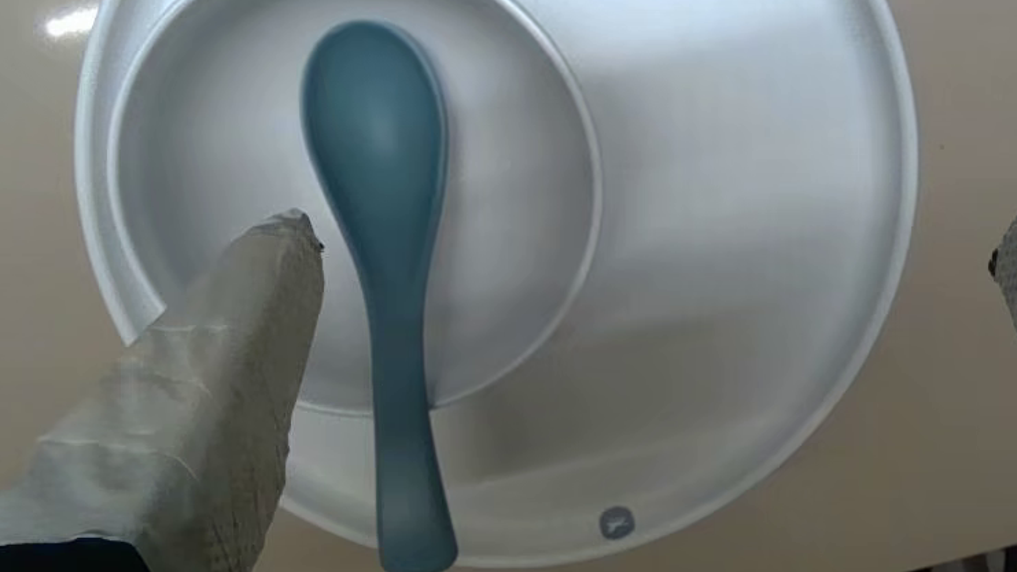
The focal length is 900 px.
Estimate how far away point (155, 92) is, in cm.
21.2
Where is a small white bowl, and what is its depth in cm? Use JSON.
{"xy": [501, 198], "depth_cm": 27.5}
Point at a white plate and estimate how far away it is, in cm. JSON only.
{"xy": [745, 132], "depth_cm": 28.0}
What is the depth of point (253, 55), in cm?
23.9
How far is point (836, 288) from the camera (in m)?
0.293
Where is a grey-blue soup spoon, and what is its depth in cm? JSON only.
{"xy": [383, 239], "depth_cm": 24.9}
